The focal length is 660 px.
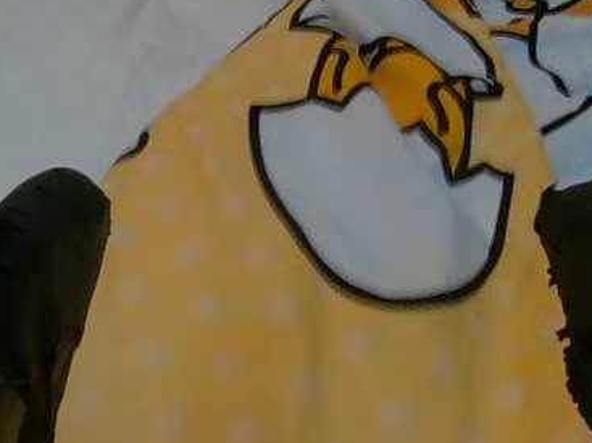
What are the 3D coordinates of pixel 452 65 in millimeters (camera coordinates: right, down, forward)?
(82, -82, 336)

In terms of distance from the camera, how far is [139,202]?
0.880 ft

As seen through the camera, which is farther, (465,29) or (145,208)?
(465,29)

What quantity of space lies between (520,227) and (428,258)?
4.9cm

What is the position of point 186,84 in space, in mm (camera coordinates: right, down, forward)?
(-69, -87, 408)

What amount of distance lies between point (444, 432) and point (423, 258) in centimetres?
6.4

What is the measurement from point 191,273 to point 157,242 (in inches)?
0.80

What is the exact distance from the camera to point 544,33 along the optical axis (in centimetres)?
43.2

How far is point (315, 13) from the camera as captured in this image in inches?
14.20

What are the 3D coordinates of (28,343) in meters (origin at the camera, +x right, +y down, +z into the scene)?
(-0.029, 0.013, 0.072)

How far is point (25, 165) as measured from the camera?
353 mm

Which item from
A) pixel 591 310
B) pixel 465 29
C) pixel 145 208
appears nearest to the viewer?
pixel 591 310

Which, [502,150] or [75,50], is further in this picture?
[75,50]

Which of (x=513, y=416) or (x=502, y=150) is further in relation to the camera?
(x=502, y=150)

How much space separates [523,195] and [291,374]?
134 mm

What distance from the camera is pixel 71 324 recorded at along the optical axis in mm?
87

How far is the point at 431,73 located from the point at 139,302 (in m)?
0.185

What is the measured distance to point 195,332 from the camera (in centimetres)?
23.0

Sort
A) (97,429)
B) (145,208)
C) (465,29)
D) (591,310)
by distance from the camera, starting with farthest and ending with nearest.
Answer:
1. (465,29)
2. (145,208)
3. (97,429)
4. (591,310)

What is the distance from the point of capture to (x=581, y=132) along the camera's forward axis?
35.6 cm

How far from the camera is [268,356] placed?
8.87 inches

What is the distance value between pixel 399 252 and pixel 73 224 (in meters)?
0.178

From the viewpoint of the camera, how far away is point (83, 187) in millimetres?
95
